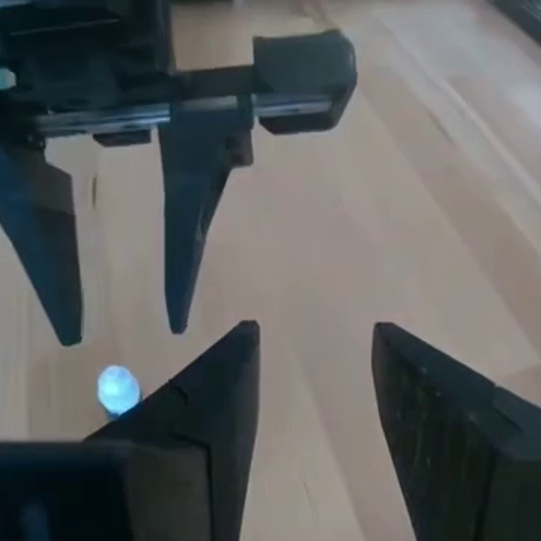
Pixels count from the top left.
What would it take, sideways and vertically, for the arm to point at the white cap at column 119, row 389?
8.0 cm to the left, 7.3 cm down
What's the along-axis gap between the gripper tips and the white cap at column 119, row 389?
9.1 cm
